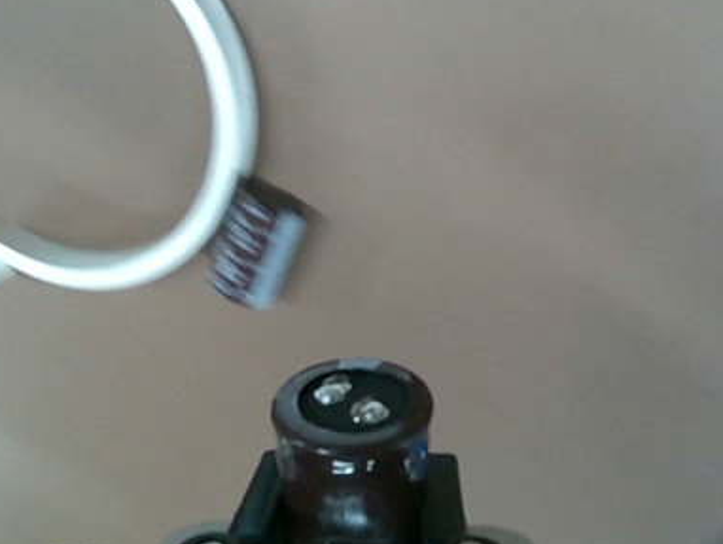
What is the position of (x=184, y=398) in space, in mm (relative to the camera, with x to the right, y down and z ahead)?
(-90, 65, 385)

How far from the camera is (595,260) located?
0.313 meters

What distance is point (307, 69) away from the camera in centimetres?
30.4

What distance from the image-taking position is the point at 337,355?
357 millimetres

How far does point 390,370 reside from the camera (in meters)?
0.145

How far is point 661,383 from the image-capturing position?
1.084ft

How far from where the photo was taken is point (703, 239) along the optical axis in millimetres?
300

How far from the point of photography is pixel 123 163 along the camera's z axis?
338 millimetres

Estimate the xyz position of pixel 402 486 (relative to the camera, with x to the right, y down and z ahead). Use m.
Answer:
(0.007, 0.038, 0.131)

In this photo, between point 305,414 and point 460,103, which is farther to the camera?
point 460,103

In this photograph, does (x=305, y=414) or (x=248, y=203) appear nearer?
(x=305, y=414)

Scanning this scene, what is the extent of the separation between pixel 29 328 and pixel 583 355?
0.277 meters

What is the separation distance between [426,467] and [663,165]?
0.204m

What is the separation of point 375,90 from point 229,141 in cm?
6.3

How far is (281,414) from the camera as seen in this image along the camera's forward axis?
13.5cm

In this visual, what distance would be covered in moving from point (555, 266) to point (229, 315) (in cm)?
15.6

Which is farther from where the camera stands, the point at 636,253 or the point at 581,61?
the point at 636,253

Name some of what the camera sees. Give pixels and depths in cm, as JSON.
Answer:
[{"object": "electrolytic capacitor", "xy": [351, 541], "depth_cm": 13.3}, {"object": "metal clamp bracket", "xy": [233, 93], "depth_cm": 29.2}]
